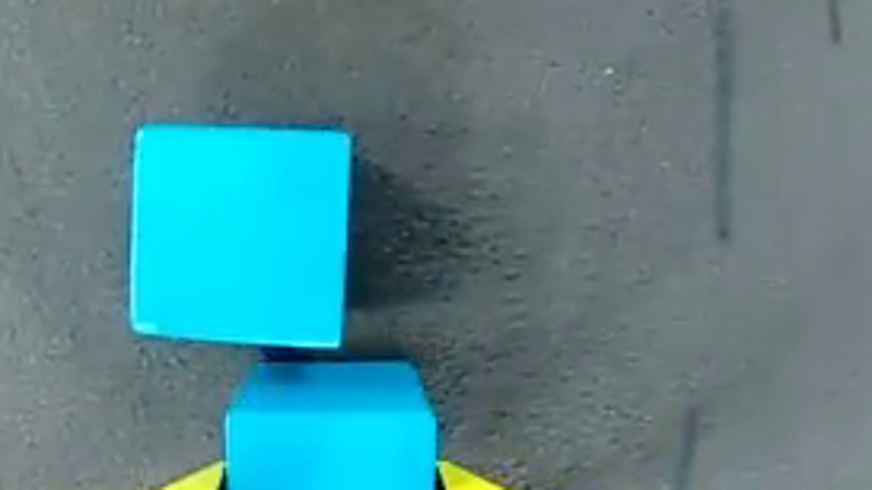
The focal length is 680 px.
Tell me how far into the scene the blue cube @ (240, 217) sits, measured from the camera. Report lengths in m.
0.089 m.
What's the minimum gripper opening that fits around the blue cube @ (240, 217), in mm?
30 mm.
